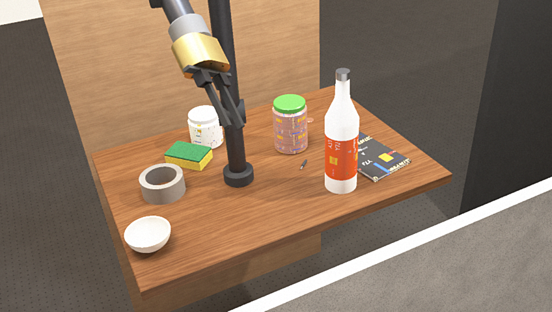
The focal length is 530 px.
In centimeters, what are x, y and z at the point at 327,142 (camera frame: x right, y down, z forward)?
(11.5, -3.2, 119.6)

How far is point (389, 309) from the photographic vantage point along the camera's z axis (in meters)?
0.764

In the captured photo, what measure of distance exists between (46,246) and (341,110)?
180.2 centimetres

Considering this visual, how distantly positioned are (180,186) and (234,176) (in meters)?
0.131

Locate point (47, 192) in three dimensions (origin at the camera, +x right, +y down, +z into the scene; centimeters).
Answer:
(-118.0, 18.7, 274.1)

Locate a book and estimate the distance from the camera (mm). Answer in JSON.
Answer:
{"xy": [377, 158], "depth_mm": 1348}

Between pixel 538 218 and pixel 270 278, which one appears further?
pixel 270 278

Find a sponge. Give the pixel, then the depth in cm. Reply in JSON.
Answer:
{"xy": [189, 155], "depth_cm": 136.3}

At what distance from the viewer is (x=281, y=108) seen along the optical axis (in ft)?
4.355

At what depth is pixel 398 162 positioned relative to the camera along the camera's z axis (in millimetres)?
1332

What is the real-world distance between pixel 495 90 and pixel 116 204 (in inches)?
55.23

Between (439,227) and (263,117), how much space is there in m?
0.895

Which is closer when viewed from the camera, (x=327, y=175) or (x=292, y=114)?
(x=327, y=175)

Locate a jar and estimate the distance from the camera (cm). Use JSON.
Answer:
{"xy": [205, 127], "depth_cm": 139.2}

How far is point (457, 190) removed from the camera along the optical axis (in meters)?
2.574

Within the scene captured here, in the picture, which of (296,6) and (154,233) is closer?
(154,233)

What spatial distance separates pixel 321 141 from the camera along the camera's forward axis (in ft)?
4.745

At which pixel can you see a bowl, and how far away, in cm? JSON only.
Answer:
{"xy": [148, 234], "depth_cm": 116.4}

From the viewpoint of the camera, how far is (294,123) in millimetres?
1341

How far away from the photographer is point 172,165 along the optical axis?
1304 mm

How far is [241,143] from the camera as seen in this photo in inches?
49.10
